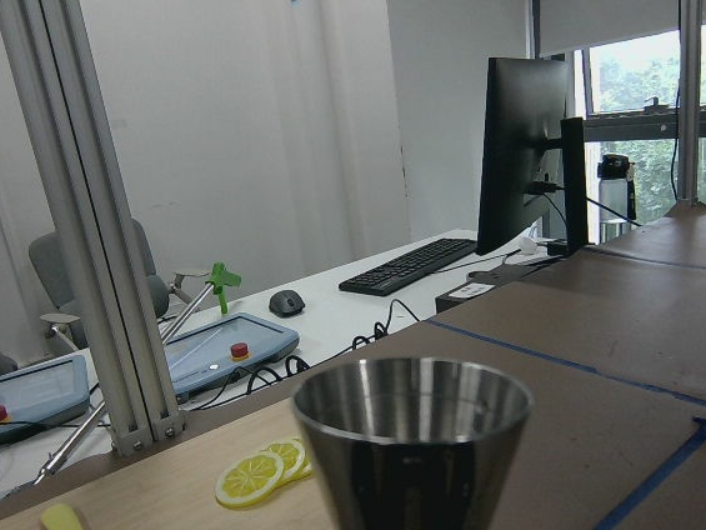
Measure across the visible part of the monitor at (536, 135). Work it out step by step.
True size ≈ 30.4 cm
Edge pixels: (532, 222), (541, 61)
Size in the image = sqrt((541 - 532)^2 + (222 - 61)^2) = 161 px
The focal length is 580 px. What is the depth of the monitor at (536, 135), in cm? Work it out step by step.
Distance = focal length * true size / size in the image = 580 * 30.4 / 161 = 109.5 cm
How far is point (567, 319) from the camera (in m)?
0.77
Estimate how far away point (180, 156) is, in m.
2.52
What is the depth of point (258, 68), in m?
2.67
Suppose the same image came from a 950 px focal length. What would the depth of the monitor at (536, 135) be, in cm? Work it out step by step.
Distance = focal length * true size / size in the image = 950 * 30.4 / 161 = 179.4 cm
